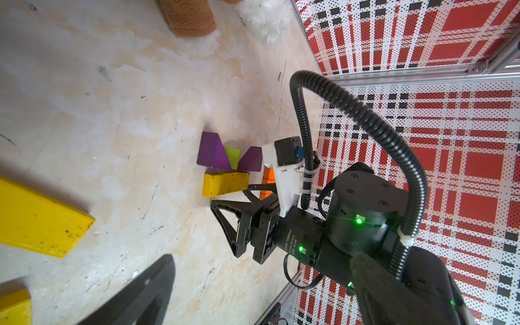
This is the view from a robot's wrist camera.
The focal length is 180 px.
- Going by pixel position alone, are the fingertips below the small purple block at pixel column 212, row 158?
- yes
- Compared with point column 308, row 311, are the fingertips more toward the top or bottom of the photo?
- top
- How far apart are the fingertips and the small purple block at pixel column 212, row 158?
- 15.8 centimetres
